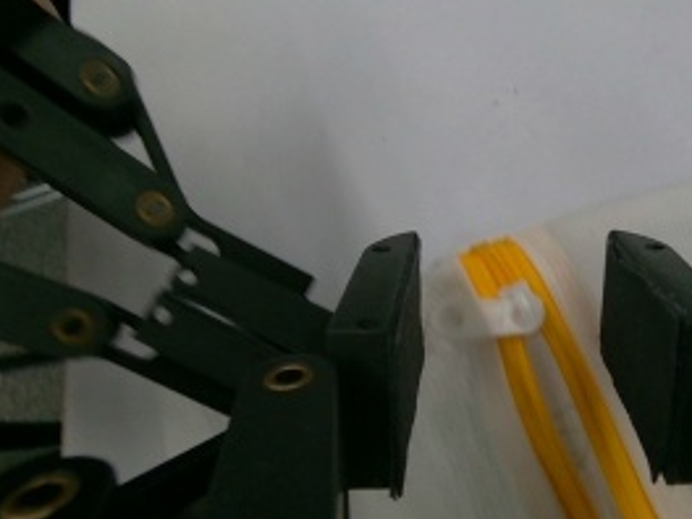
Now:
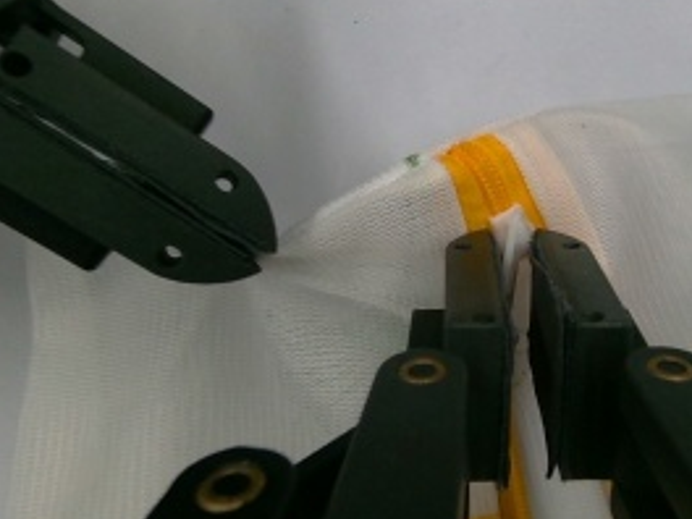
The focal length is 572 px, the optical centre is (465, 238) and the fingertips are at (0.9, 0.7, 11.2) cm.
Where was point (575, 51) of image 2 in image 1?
[580, 144]
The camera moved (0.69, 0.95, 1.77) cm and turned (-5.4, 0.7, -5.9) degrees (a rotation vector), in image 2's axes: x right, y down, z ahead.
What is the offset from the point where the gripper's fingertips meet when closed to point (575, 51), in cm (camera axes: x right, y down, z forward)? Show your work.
Same point in image 1: (580, 144)
Lens distortion: small
Without the rotation = (580, 144) rotated by (5.4, -0.7, 5.9) degrees = (587, 100)
Parallax in y = 100 - 51 = 49 px
Pixels from centre = 100 - 238 = -138 px
Depth = (focal length * move down - pixels from centre * move ahead) / parallax = (572 * 0.95 - (-138) * 1.77) / 49 = (543.4 - (-244.26)) / 49 = 787.66 / 49 = 16.1 cm
Right of the camera = (x - centre x) * depth / focal length = (575 - 465) * 16.1 / 572 = 3.1 cm
Down from the camera = (y - centre y) * depth / focal length = (51 - 238) * 16.1 / 572 = -5.3 cm
Offset = (right, down, depth) - fingertips = (3.1, -5.3, 16.1) - (0.9, 0.7, 11.2) = (2.2, -6.0, 4.9) cm
Between the fingers? no
